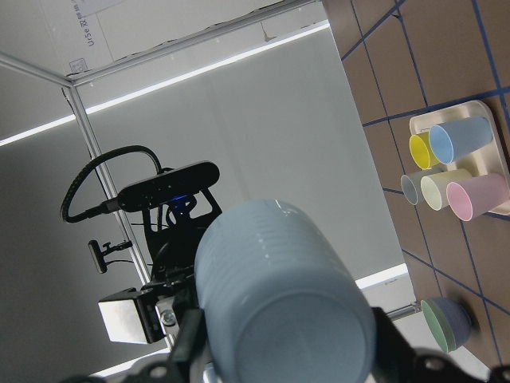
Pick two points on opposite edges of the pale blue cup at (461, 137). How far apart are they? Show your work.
Real span ≈ 6.4 cm
Edges: (456, 120), (466, 155)
Apparent span = √((466 − 456)² + (155 − 120)²) = 36 px
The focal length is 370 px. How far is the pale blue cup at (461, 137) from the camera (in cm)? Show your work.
Distance from the camera = focal length × real span ÷ apparent span = 370 × 6.4 ÷ 36 = 65.8 cm
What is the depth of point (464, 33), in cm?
63.9
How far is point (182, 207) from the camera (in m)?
0.30
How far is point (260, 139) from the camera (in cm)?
235.1
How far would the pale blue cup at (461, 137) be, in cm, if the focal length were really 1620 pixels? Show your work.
Distance from the camera = focal length × real span ÷ apparent span = 1620 × 6.4 ÷ 36 = 288.0 cm
